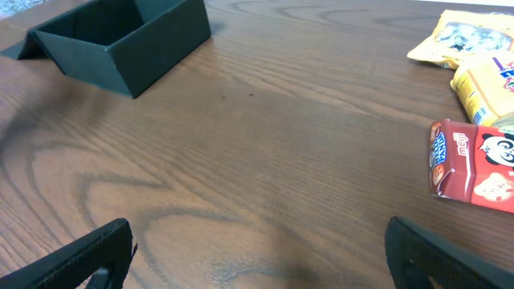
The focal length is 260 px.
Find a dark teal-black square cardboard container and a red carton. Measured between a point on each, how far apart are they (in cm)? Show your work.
Dark teal-black square cardboard container: at (118, 27), depth ≈ 50.2 cm
Red carton: at (471, 148), depth ≈ 20.5 cm
Difference in the image plane ≈ 49.4 cm
Depth difference = 50.2 - 20.5 = 29.7 cm
Distance = √(difference in the image plane² + depth difference²) = √(49.4² + 29.7²) = 57.6 cm
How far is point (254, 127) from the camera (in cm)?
31.3
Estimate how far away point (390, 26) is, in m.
0.435
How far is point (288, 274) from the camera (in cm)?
20.2
